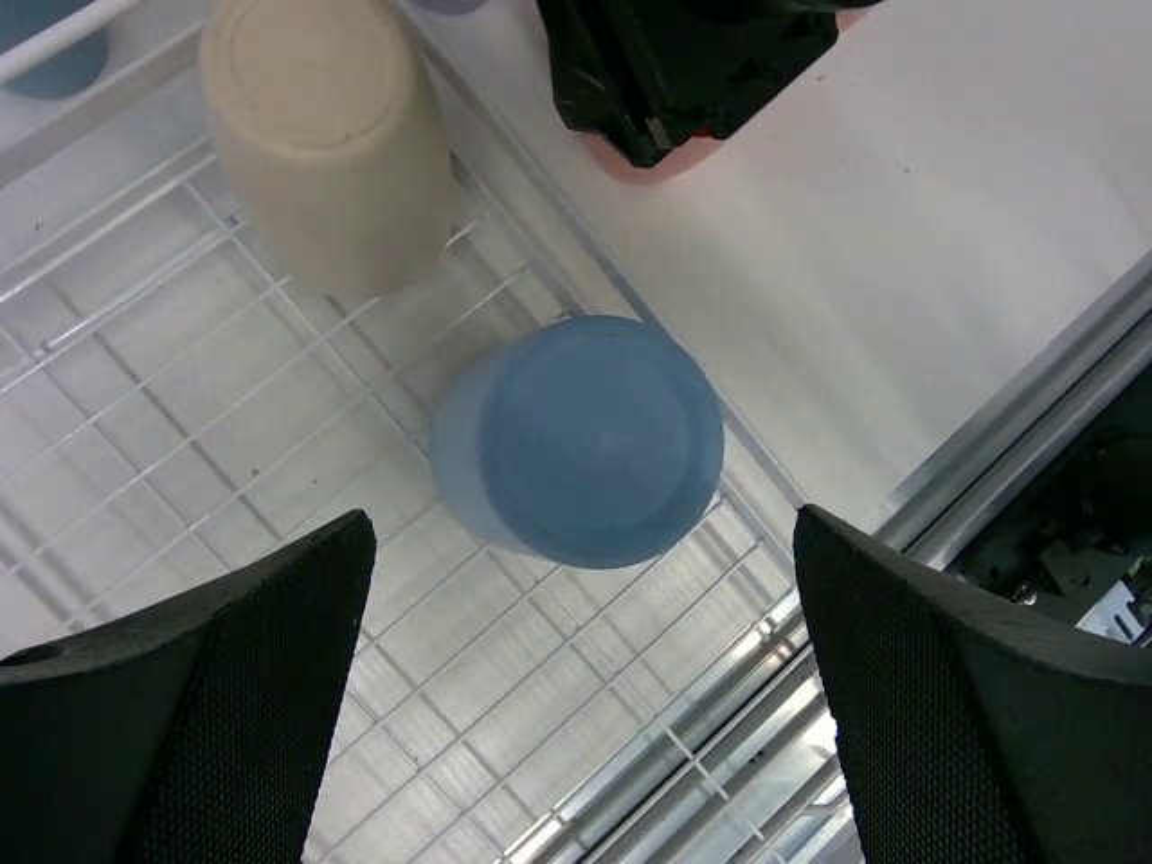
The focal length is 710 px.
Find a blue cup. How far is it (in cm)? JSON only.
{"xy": [578, 449], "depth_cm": 16.3}
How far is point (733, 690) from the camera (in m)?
0.350
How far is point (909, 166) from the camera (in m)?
0.377
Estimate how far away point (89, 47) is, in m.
0.288
